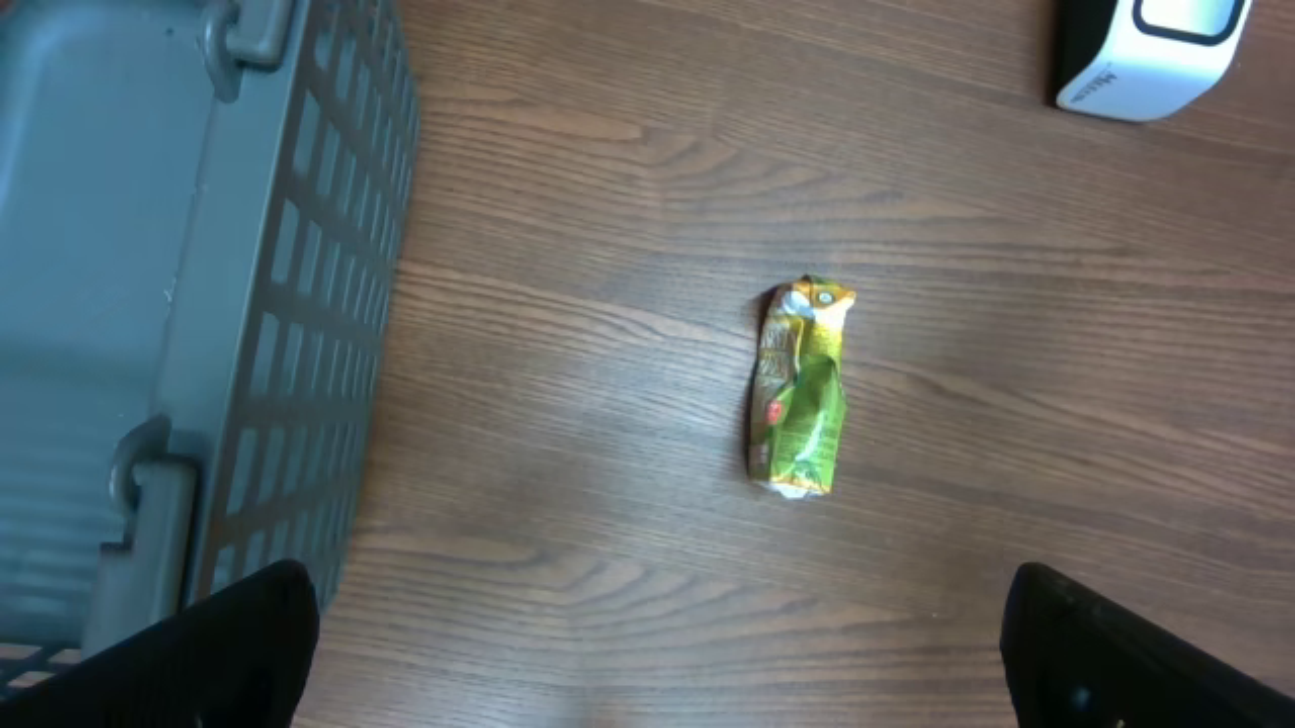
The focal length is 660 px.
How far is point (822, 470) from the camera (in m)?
0.379
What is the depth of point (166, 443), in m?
0.171
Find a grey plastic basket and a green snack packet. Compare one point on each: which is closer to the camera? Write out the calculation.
Grey plastic basket: pixel (239, 405), depth ~ 18.4 cm
Green snack packet: pixel (798, 397), depth ~ 39.3 cm
Comparison: 18.4 < 39.3
Answer: grey plastic basket
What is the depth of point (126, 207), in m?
0.396
